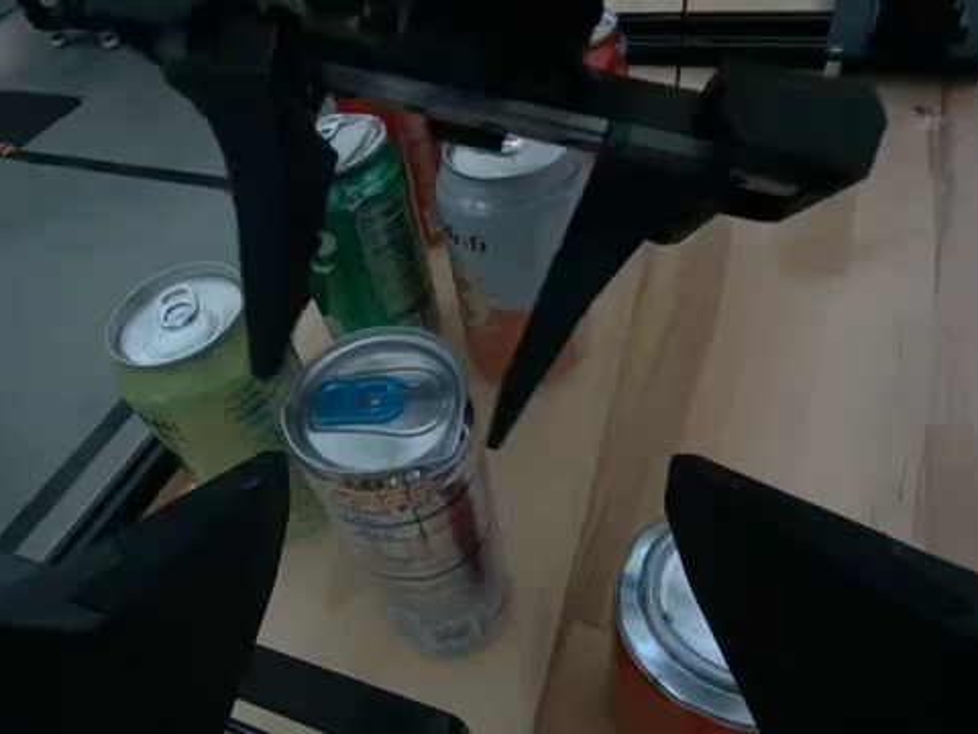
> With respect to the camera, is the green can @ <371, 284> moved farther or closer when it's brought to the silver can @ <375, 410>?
closer
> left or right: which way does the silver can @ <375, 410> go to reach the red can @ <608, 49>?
right
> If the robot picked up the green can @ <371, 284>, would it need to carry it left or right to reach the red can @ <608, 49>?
right
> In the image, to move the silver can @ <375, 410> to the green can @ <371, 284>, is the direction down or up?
up
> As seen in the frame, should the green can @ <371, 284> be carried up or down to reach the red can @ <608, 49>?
up
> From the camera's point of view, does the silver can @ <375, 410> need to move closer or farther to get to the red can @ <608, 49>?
farther
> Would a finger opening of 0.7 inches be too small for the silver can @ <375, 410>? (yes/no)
Yes
